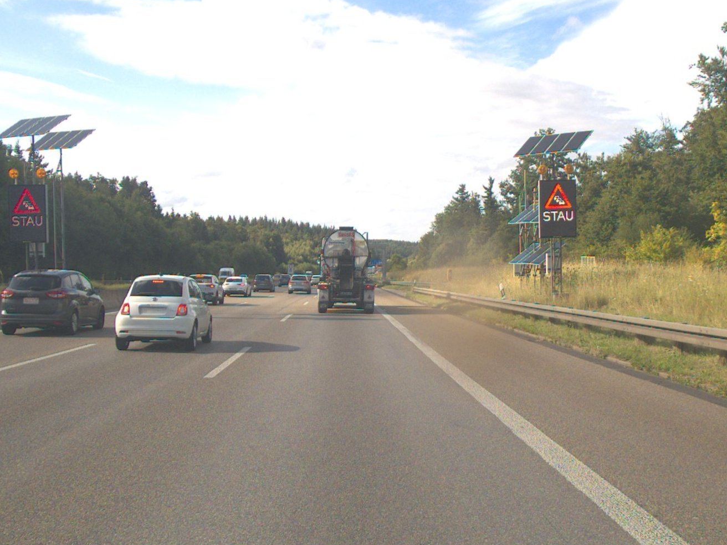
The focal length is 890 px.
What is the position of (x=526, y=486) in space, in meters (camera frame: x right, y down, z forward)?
(1.22, 1.52, 6.66)

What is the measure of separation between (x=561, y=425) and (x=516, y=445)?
4.25 ft

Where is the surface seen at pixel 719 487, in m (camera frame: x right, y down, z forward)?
(2.65, 1.52, 6.64)

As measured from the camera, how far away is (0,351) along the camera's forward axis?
17.9 m

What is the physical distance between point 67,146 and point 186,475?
3160cm

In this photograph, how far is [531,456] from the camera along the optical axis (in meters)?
7.78

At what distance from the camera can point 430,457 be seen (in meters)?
7.59

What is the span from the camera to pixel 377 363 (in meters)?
16.1

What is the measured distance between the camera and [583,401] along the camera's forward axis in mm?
11242

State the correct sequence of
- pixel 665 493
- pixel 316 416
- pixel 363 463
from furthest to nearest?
pixel 316 416, pixel 363 463, pixel 665 493

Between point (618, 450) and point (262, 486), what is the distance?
342 centimetres

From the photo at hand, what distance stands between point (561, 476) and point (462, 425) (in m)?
2.60

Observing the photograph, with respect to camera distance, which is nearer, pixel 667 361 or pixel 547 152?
pixel 667 361

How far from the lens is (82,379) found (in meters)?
13.3

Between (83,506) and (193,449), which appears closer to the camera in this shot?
(83,506)

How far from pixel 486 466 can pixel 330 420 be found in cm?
259

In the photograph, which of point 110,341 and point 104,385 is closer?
point 104,385

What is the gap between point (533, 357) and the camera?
17633mm

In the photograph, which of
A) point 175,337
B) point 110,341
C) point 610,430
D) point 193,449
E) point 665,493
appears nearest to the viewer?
point 665,493

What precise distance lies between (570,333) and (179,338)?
9776 millimetres

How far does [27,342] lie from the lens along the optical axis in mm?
20558

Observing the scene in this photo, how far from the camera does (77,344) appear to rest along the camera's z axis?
19872mm

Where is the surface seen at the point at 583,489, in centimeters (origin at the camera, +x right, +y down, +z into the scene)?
(161, 151, 652)
